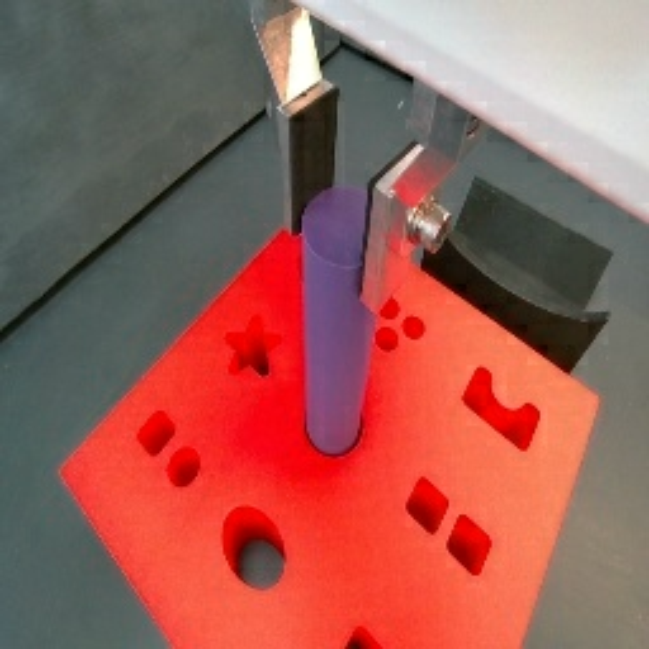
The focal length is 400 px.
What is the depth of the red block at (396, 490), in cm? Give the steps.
Actual size ≈ 24.7 cm
Edge pixels: (123, 403), (553, 540)
Apparent size = sqrt((553 - 123)^2 + (540 - 403)^2) = 451 px
Depth = focal length * actual size / apparent size = 400 * 24.7 / 451 = 21.9 cm
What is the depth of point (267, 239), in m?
0.374
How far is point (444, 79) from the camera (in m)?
0.069
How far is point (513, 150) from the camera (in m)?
0.432
